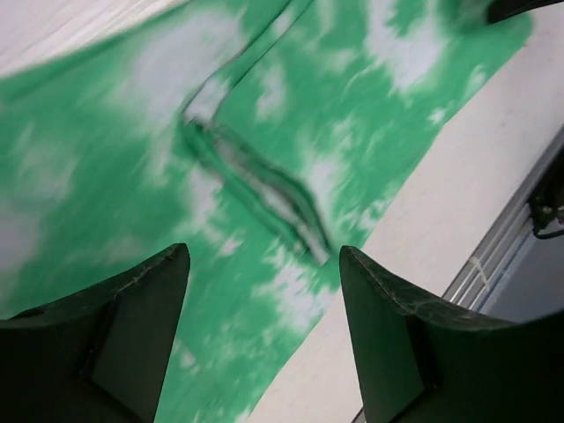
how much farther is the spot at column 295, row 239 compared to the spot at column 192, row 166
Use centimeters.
4.4cm
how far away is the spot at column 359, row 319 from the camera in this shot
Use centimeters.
11.4cm
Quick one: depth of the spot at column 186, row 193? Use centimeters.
21.2cm
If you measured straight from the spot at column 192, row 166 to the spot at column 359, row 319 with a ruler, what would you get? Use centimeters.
14.1cm
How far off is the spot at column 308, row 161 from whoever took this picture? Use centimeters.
25.1cm
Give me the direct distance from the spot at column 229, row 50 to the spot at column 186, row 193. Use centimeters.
9.1cm
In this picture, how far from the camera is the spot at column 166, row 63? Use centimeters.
19.3cm
